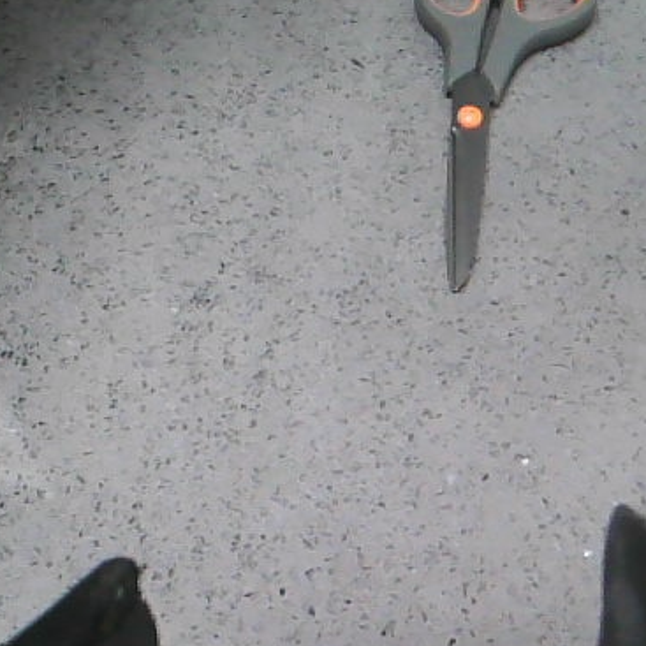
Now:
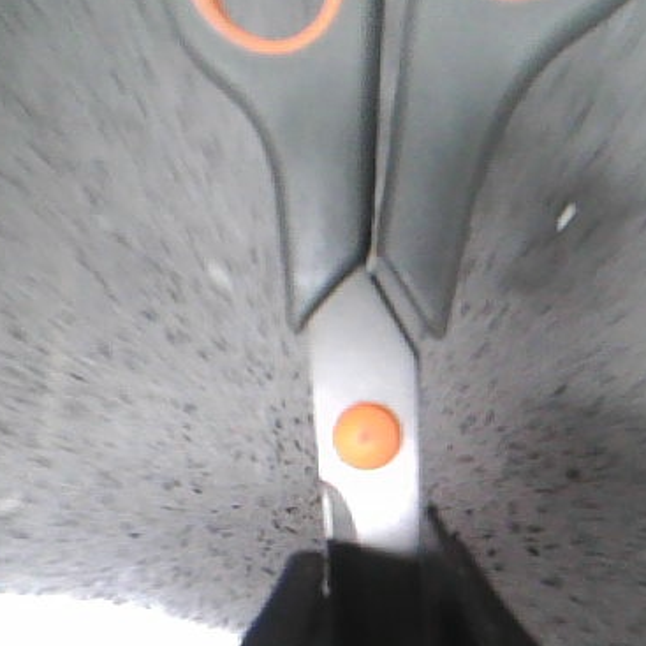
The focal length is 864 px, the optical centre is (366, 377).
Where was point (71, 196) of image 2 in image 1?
[272, 10]
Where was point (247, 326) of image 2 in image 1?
[378, 79]
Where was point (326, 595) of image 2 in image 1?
on the gripper
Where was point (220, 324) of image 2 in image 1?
[362, 77]
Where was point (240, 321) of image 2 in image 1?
[374, 76]
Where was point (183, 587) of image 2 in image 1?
[339, 202]
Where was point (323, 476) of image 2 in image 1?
moved
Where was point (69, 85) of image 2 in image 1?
out of view
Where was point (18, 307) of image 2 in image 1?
[238, 56]
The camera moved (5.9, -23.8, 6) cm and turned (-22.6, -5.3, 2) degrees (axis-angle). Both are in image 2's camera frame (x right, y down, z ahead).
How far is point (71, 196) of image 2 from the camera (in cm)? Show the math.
Same point in image 1: (272, 10)
Lens distortion: small
With the camera's turn undone = (272, 10) rotated by (22.6, 5.3, -2) degrees = (313, -496)
Parallax in y = -496 - 196 = -692 px
Pixels from centre = -496 - 377 = -873 px
Depth = (focal length * move down - pixels from centre * move ahead) / parallax = (864 * (-23.8) - (-873) * 6) / (-692) = (-20563.2 - (-5238)) / (-692) = -15325.2 / (-692) = 22.1 cm
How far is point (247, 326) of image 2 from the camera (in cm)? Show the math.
Same point in image 1: (378, 79)
Lens distortion: small
With the camera's turn undone = (378, 79) rotated by (22.6, 5.3, -2) degrees = (453, -397)
Parallax in y = -397 - 326 = -723 px
Pixels from centre = -397 - 377 = -774 px
Depth = (focal length * move down - pixels from centre * move ahead) / parallax = (864 * (-23.8) - (-774) * 6) / (-723) = (-20563.2 - (-4644)) / (-723) = -15919.2 / (-723) = 22.0 cm
